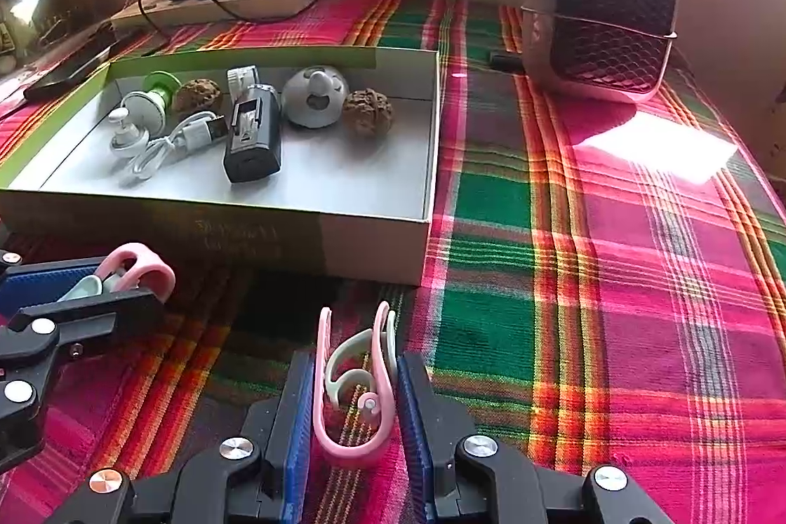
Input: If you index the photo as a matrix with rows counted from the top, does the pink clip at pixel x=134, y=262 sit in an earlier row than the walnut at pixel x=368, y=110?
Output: no
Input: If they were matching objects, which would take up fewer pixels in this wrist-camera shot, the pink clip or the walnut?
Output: the walnut
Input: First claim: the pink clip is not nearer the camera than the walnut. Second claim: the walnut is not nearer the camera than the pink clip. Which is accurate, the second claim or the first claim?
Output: the second claim
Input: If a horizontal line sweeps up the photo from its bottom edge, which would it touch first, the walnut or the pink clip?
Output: the pink clip
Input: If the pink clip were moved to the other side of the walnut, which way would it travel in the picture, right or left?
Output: right
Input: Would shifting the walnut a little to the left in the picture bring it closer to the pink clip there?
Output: yes
